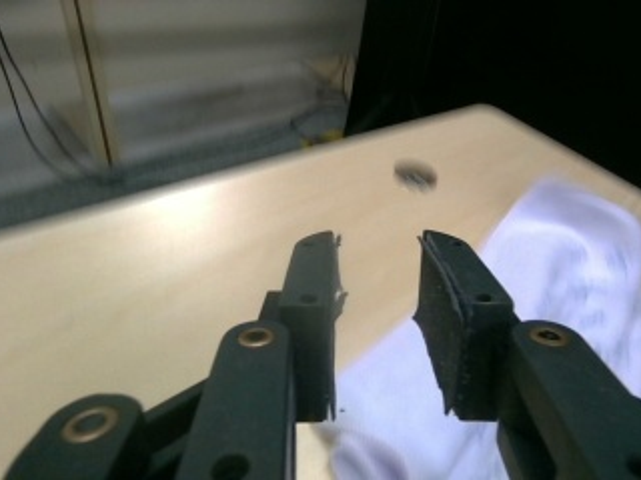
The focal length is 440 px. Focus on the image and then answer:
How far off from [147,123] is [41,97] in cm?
46.8

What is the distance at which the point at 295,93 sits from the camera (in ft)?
6.757

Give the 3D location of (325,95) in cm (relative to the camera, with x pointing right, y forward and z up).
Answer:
(2.6, 208.7, 69.7)

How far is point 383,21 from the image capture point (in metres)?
1.324

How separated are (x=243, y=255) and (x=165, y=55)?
4.040 ft

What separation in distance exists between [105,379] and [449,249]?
240mm

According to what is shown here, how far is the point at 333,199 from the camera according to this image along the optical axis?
0.422 metres

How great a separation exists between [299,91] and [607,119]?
4.521ft

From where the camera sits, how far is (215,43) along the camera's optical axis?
4.710ft

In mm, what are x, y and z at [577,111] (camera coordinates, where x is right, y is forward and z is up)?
(667, 1095, 335)

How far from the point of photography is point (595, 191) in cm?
51.0

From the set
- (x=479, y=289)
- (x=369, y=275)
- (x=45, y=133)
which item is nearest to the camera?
(x=479, y=289)

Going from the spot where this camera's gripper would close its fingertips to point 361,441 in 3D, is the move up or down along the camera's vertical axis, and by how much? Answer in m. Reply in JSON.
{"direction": "down", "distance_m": 0.110}

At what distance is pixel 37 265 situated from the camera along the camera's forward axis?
31.5cm

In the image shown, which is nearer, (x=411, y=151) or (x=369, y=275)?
(x=369, y=275)

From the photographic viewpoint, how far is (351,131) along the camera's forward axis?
159.4cm

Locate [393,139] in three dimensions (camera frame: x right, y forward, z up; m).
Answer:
(0.090, 0.527, 0.123)

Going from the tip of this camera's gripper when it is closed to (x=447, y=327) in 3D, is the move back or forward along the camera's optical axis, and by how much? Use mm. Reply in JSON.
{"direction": "back", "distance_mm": 29}

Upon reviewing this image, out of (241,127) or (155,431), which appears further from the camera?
(241,127)

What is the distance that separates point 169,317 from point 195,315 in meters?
0.017

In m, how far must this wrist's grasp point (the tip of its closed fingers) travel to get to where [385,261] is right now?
0.259

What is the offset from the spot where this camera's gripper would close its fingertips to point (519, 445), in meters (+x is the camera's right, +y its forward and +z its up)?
(0.018, -0.045, -0.026)

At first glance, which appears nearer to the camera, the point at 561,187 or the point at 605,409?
the point at 605,409

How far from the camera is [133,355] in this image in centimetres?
27.5

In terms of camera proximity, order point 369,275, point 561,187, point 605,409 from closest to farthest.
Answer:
point 605,409 < point 369,275 < point 561,187

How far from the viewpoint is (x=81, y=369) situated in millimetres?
263

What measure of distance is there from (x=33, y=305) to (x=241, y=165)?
4.300ft
